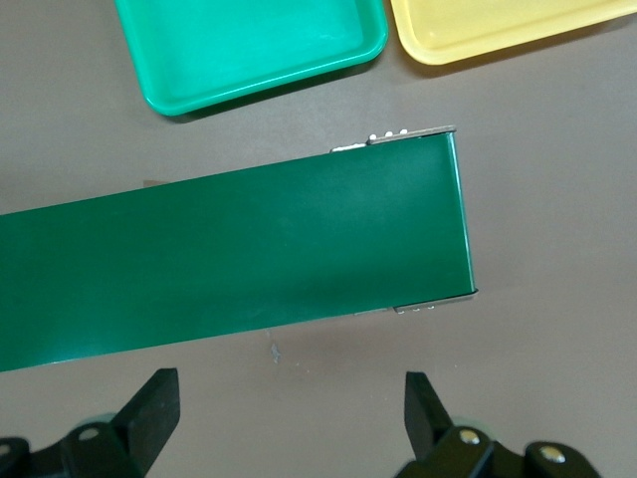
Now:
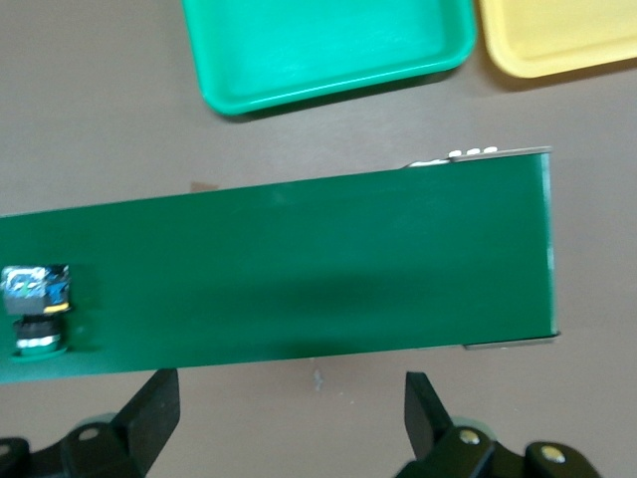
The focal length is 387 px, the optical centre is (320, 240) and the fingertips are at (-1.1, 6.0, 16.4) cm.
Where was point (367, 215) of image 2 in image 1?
[299, 197]
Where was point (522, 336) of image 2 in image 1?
[445, 295]
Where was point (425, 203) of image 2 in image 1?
[349, 183]
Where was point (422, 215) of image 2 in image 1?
[348, 194]
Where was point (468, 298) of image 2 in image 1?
[394, 265]
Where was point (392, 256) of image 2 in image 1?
[325, 232]
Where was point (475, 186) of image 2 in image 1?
[391, 165]
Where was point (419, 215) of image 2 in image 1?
[345, 194]
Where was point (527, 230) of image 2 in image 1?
[440, 201]
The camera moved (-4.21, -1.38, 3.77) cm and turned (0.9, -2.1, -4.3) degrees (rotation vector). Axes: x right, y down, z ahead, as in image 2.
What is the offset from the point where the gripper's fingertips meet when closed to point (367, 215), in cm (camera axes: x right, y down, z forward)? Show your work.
Match in image 1: (299, 197)
Lens distortion: small
With the camera's turn undone = (299, 197) rotated by (-0.9, 2.1, 4.3) degrees = (316, 202)
Shift in x = 316 - 367 = -51 px
Pixels from centre = 316 - 320 = -4 px
Depth = (focal length * move right - pixels from centre * move ahead) / shift = (387 * (-4.21) - (-4) * 3.77) / (-51) = (-1629.27 - (-15.08)) / (-51) = -1614.19 / (-51) = 31.7 cm
Right of the camera = (x - centre x) * depth / focal length = (367 - 320) * 31.7 / 387 = 3.8 cm
Down from the camera = (y - centre y) * depth / focal length = (215 - 240) * 31.7 / 387 = -2.0 cm
Offset = (right, down, depth) - fingertips = (3.8, -2.0, 31.7) - (-1.1, 6.0, 16.4) = (4.9, -8.0, 15.3) cm
Between the fingers? no
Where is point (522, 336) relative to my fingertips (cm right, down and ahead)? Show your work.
Match in image 1: (445, 295)
Lens distortion: small
With the camera's turn undone = (445, 295) rotated by (-0.9, 2.1, 4.3) degrees = (456, 312)
Shift in x = 456 - 522 = -66 px
Pixels from centre = 456 - 320 = 136 px
Depth = (focal length * move right - pixels from centre * move ahead) / shift = (387 * (-4.21) - 136 * 3.77) / (-66) = (-1629.27 - 512.72) / (-66) = -2141.99 / (-66) = 32.5 cm
Right of the camera = (x - centre x) * depth / focal length = (522 - 320) * 32.5 / 387 = 17.0 cm
Down from the camera = (y - centre y) * depth / focal length = (336 - 240) * 32.5 / 387 = 8.1 cm
Offset = (right, down, depth) - fingertips = (17.0, 8.1, 32.5) - (-1.1, 6.0, 16.4) = (18.1, 2.1, 16.1) cm
Between the fingers? no
